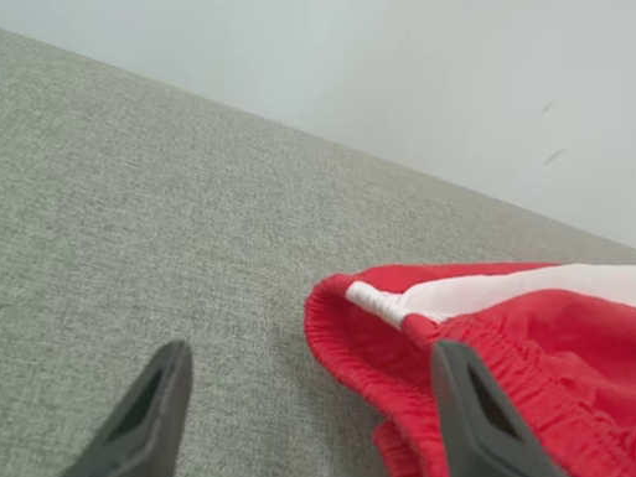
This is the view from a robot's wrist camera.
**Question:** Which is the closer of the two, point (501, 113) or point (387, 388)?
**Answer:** Point (387, 388)

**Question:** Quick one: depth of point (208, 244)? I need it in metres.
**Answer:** 0.194m

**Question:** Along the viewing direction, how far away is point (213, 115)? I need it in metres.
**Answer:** 0.284m

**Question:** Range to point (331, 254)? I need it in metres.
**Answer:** 0.217m

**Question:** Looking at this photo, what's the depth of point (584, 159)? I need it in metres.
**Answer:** 0.552m

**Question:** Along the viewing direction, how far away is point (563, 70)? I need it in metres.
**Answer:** 0.509m

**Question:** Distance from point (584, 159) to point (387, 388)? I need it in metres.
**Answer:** 0.480m

